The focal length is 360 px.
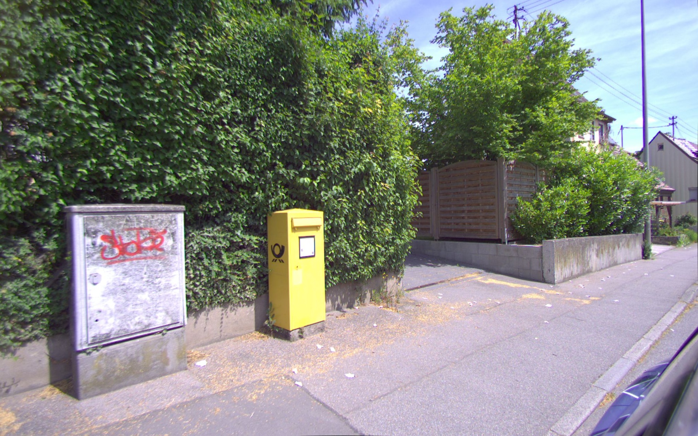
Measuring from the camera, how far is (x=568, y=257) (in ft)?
26.0

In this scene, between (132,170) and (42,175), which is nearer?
(42,175)

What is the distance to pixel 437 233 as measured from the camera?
1004cm

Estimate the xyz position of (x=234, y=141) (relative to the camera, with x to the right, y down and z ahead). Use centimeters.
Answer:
(-108, -68, 354)

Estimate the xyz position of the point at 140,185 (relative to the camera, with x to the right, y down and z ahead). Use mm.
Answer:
(-1721, -228, 3042)

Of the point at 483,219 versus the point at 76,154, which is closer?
the point at 76,154

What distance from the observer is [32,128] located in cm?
251

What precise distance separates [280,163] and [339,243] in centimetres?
121

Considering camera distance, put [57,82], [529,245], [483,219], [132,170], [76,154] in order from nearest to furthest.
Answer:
1. [57,82]
2. [76,154]
3. [132,170]
4. [529,245]
5. [483,219]

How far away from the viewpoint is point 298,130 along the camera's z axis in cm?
399

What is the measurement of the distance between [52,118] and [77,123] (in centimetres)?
15

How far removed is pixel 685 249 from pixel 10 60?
72.9 feet

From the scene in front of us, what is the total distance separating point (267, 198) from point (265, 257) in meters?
0.64

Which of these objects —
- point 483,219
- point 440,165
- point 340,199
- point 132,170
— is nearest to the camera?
point 132,170

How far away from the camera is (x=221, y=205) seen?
144 inches

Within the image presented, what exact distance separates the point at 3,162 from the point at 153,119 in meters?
1.03

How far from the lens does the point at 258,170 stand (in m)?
3.88

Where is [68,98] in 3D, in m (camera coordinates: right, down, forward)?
(-1.98, -0.80, 2.60)

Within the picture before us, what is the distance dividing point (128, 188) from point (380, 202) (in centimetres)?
311

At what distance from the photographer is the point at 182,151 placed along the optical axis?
10.3 ft

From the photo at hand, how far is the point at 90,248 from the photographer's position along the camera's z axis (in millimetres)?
2549

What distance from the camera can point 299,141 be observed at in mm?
4058

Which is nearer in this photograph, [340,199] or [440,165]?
[340,199]
